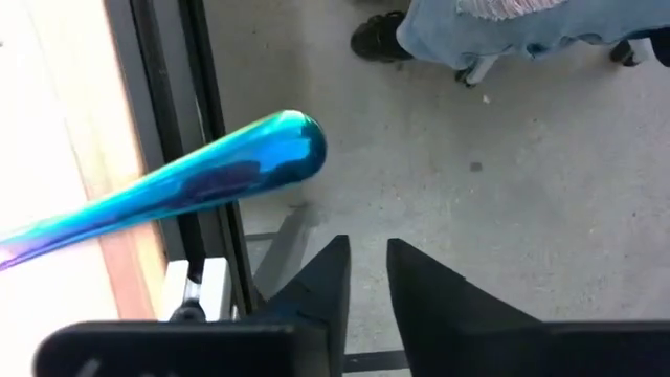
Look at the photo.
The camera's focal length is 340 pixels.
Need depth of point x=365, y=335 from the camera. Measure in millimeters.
1147 mm
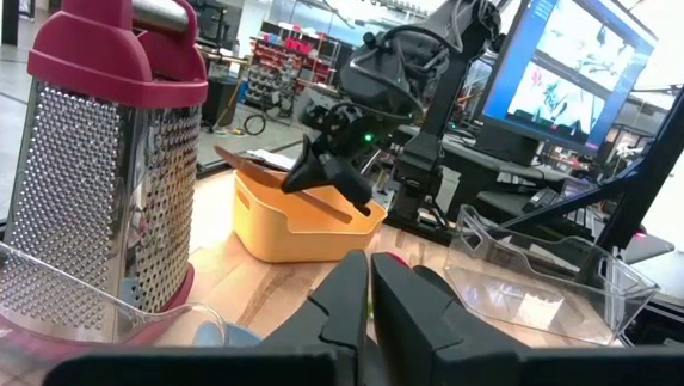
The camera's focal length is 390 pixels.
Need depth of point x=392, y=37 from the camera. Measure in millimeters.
436 mm
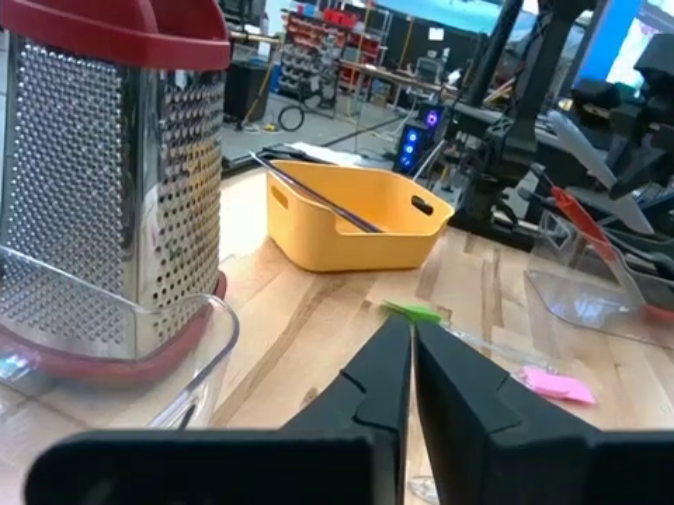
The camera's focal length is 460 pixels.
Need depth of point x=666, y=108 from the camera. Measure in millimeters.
404 mm
